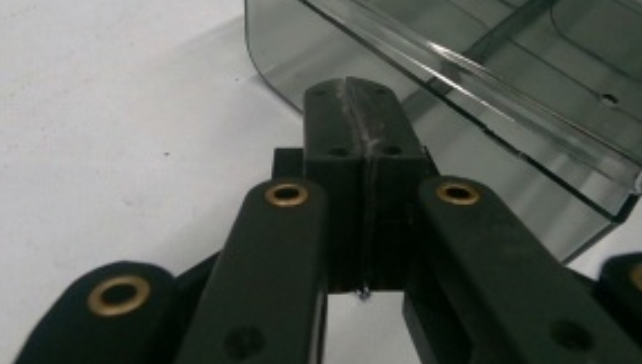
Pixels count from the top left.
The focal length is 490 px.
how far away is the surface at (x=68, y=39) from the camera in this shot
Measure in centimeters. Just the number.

17.5

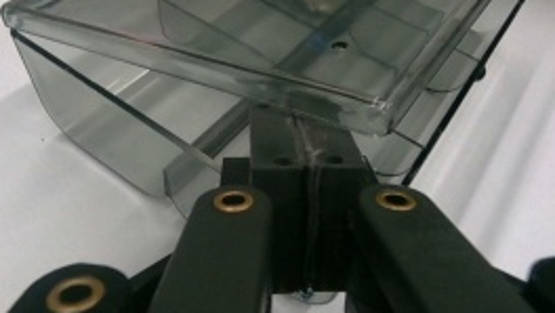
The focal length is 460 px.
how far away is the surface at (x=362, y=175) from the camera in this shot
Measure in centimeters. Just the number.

8.7

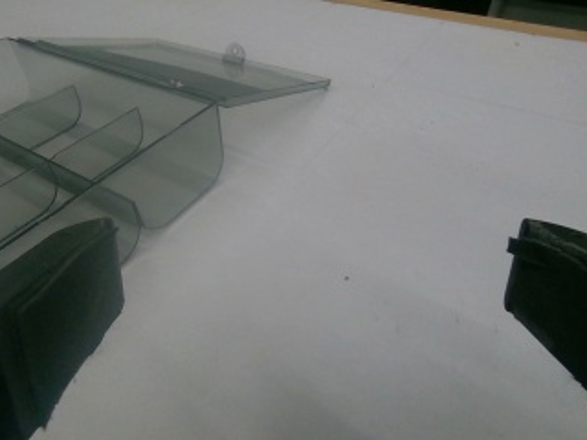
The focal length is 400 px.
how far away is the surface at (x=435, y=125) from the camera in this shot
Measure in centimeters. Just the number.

25.8

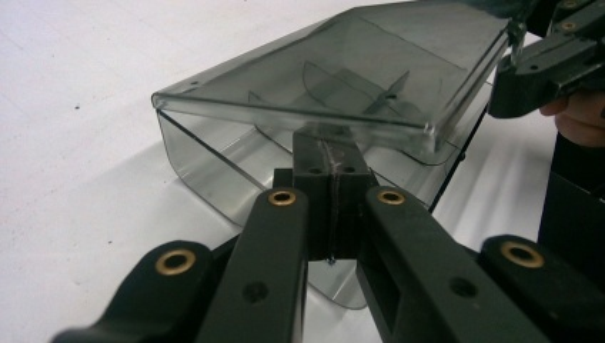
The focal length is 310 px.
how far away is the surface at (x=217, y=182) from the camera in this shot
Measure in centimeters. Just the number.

14.3

